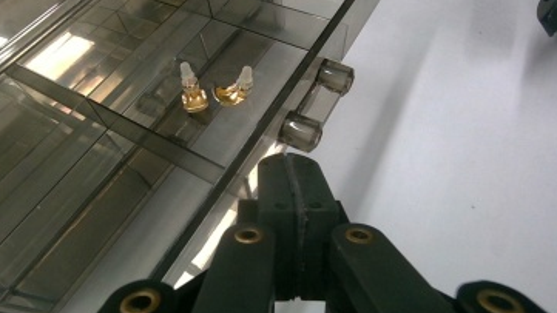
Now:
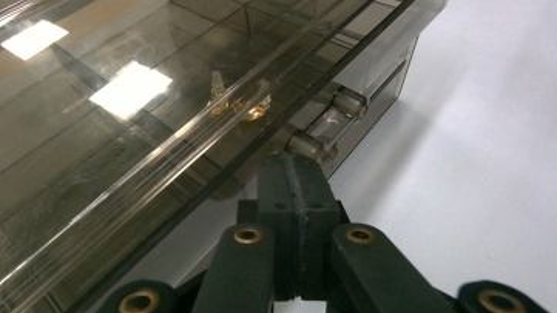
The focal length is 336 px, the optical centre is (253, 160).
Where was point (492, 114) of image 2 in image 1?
[366, 30]
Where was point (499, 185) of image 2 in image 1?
[368, 87]
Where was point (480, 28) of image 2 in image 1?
out of view
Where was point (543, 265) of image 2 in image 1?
[401, 144]
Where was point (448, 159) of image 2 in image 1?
hidden
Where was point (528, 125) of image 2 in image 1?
[395, 34]
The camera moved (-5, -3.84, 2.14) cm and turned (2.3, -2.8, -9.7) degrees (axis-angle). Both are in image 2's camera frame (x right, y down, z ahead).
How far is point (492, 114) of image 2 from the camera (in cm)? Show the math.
Same point in image 1: (366, 30)
Lens distortion: small
Without the rotation = (366, 30) rotated by (-2.3, 2.8, 9.7) degrees = (402, 65)
Shift in x = 402 - 492 = -90 px
Pixels from centre = 402 - 253 = 149 px
Depth = (focal length * move right - pixels from centre * move ahead) / shift = (336 * (-5) - 149 * 2.14) / (-90) = (-1680 - 318.86) / (-90) = -1998.86 / (-90) = 22.2 cm
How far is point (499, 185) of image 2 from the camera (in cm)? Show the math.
Same point in image 1: (368, 87)
Lens distortion: small
Without the rotation = (368, 87) rotated by (-2.3, 2.8, 9.7) degrees = (395, 122)
Shift in x = 395 - 499 = -104 px
Pixels from centre = 395 - 253 = 142 px
Depth = (focal length * move right - pixels from centre * move ahead) / shift = (336 * (-5) - 142 * 2.14) / (-104) = (-1680 - 303.88) / (-104) = -1983.88 / (-104) = 19.1 cm
